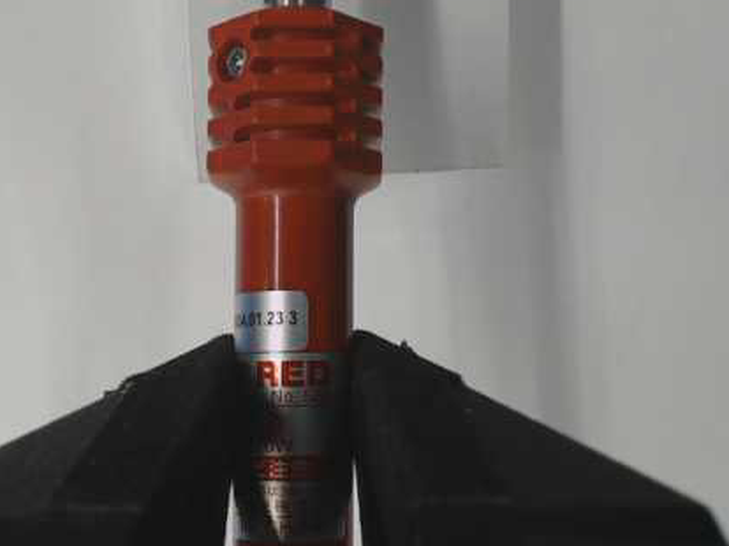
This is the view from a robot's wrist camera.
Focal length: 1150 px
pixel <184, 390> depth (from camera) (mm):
121
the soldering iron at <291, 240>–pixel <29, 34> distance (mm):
89
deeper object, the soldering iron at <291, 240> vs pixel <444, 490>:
soldering iron at <291, 240>
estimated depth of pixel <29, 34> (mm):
213
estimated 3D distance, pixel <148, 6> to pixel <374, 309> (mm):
72
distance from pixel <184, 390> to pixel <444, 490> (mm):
40
